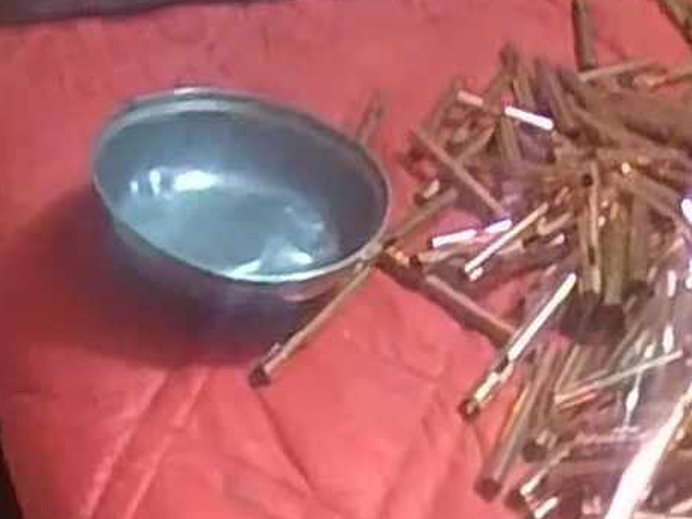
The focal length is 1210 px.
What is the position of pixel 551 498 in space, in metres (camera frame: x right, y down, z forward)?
(0.081, 0.095, 0.500)

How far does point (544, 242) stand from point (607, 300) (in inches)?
1.94

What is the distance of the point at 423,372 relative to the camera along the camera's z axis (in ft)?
1.793

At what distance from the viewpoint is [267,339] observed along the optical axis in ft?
1.751

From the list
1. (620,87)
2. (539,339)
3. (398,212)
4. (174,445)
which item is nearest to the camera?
(174,445)

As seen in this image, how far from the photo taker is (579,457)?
504 mm

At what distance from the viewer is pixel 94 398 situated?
1.703 feet

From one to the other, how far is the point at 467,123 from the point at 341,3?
148 millimetres

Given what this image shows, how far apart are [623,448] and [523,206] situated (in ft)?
0.497

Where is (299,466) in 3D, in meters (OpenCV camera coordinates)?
(-0.020, 0.084, 0.500)

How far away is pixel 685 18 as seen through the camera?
2.642 feet

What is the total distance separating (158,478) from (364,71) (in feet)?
1.106

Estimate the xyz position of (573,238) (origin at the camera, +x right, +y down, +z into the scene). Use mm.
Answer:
(109, -11, 601)

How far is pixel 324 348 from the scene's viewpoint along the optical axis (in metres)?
0.546

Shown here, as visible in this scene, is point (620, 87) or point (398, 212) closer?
point (398, 212)

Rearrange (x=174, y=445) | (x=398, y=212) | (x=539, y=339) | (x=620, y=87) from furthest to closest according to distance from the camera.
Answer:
(x=620, y=87) > (x=398, y=212) > (x=539, y=339) > (x=174, y=445)

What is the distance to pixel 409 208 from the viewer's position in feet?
2.085

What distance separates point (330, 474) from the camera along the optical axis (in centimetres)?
49.8

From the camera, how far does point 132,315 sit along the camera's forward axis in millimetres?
543

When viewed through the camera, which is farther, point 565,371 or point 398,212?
point 398,212

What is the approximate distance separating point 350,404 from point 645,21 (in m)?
0.401

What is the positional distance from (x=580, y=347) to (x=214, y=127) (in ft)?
0.694

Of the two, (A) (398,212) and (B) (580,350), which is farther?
(A) (398,212)
